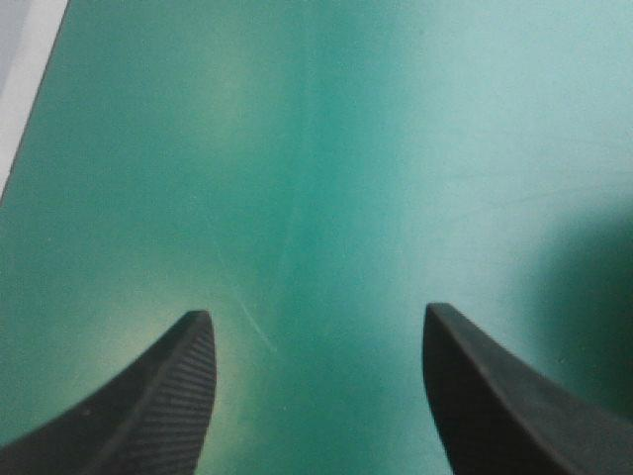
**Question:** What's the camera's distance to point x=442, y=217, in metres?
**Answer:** 0.304 m

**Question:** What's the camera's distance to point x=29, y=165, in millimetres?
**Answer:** 349 mm

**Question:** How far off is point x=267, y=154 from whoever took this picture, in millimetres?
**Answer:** 330 mm

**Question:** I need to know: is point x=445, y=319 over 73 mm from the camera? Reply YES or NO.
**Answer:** YES

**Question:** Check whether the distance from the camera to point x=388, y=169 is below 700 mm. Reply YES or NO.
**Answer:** YES

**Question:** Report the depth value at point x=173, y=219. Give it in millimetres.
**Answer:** 325 mm

